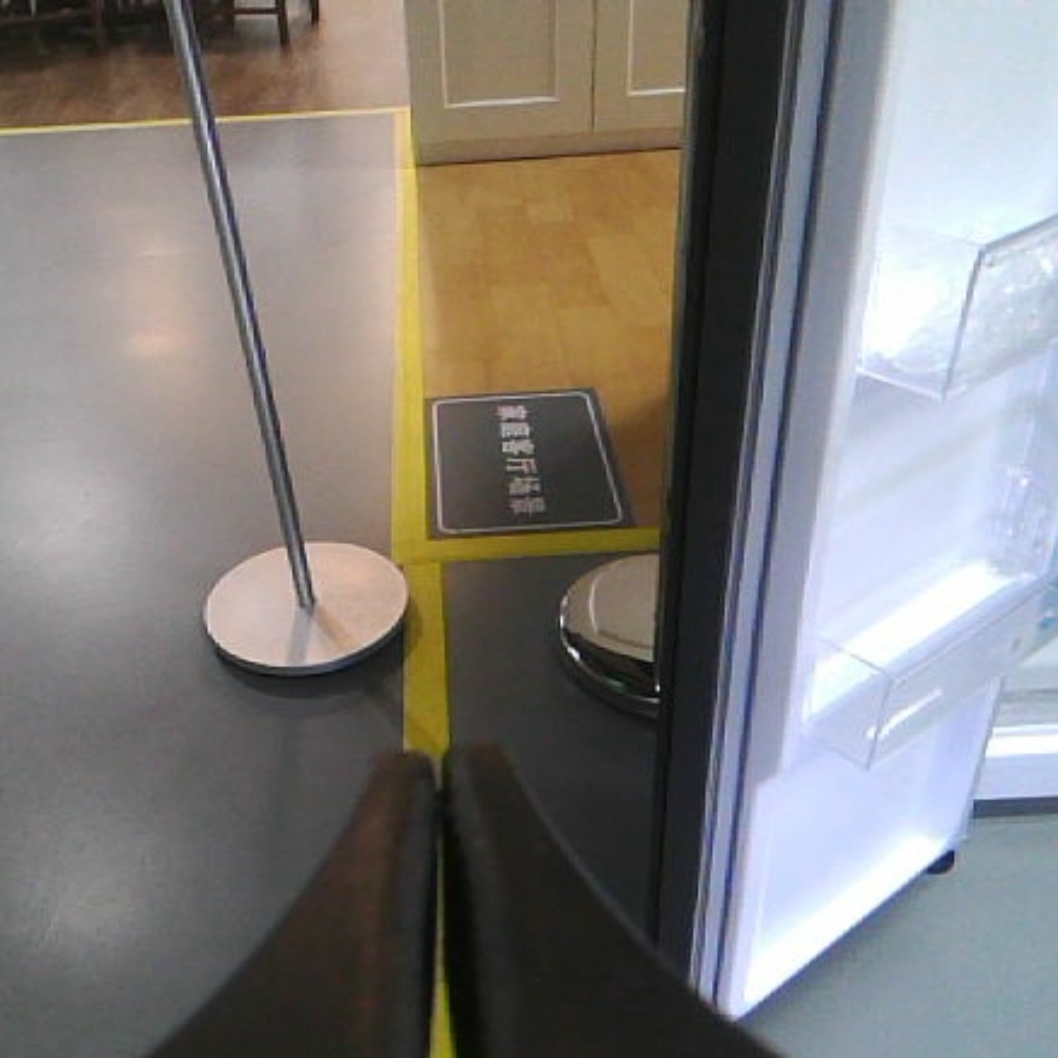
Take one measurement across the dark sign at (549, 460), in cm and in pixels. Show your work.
True span ≈ 28.6 cm
Opposite edges: (434, 468), (612, 456)
Apparent span = √((612 - 434)² + (468 - 456)²) = 178 px
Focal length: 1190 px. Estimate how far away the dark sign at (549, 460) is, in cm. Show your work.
Distance = focal length × true span / apparent span = 1190 × 28.6 / 178 = 191.2 cm
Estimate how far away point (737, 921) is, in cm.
91.1
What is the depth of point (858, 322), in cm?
62.6
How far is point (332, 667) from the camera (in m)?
1.499
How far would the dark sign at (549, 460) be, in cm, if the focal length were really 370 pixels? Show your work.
Distance = focal length × true span / apparent span = 370 × 28.6 / 178 = 59.4 cm
